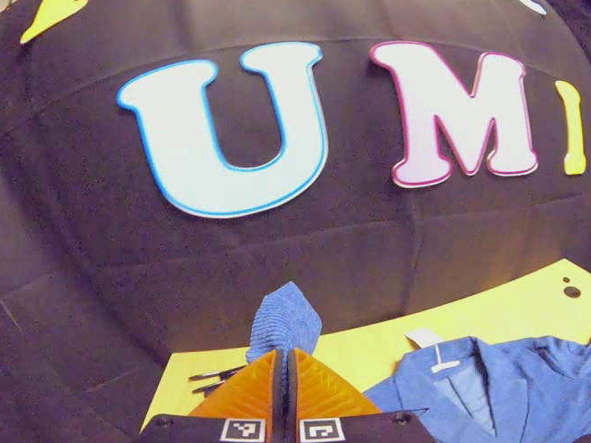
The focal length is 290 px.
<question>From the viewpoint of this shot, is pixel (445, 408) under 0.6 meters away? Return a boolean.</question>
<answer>True</answer>
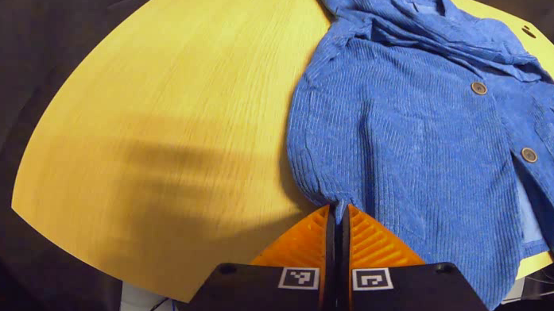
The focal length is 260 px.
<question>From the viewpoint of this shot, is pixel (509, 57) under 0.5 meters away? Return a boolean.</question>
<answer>True</answer>
